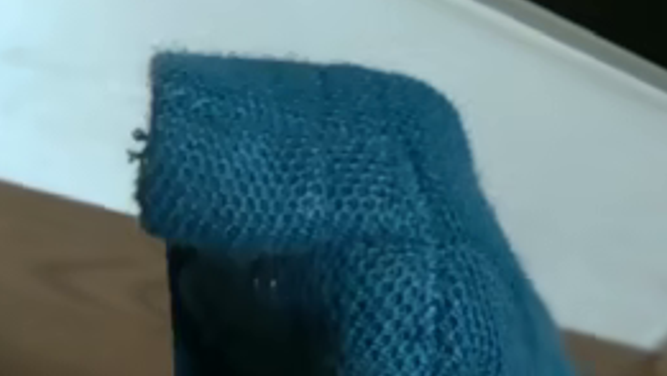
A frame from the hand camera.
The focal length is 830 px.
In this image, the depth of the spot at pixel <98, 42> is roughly 74.1 cm.
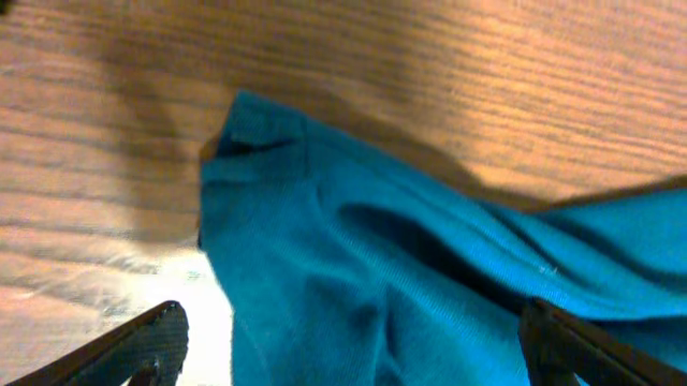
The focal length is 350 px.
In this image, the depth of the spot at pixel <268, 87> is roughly 13.7 cm.
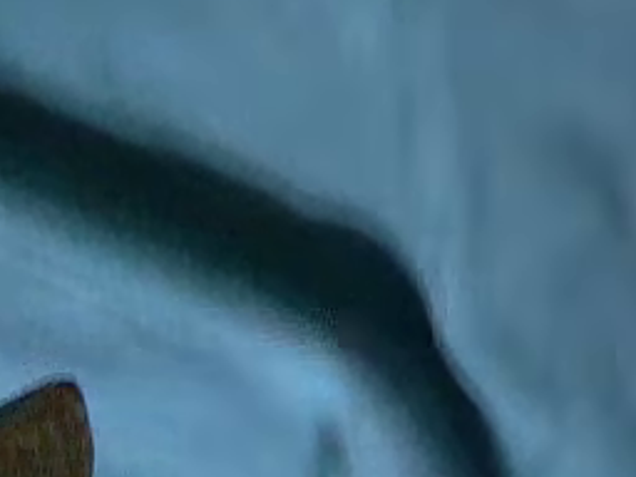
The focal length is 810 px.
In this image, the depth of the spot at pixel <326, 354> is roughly 22.2 cm.
